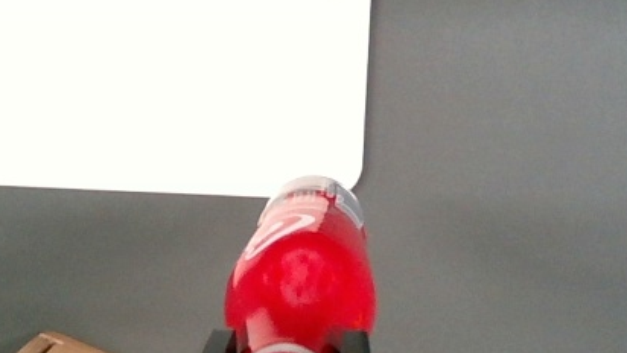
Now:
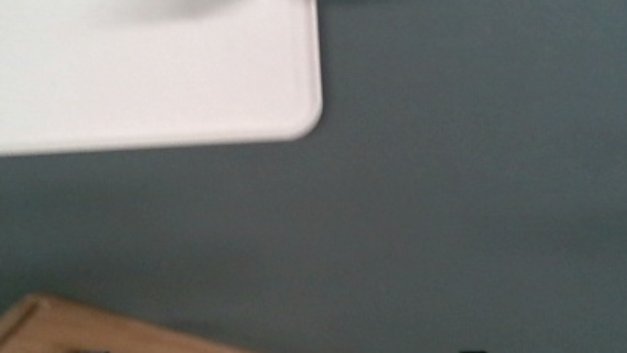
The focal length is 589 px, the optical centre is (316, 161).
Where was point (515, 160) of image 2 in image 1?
[545, 242]
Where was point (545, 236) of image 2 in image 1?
[569, 321]
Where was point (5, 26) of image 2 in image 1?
[61, 63]
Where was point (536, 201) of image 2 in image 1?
[563, 285]
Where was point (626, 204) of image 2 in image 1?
out of view
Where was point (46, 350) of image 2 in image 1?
out of view
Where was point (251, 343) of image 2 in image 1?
out of view
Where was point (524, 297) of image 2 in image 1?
out of view
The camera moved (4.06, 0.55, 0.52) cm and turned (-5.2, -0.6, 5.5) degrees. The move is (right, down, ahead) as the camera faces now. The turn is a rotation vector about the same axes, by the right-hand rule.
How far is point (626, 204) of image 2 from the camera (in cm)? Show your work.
Same point in image 1: out of view, so can't triangulate
Depth ≈ 56.2 cm
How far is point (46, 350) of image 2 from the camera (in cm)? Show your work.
Same point in image 1: out of view, so can't triangulate
Depth ≈ 49.9 cm
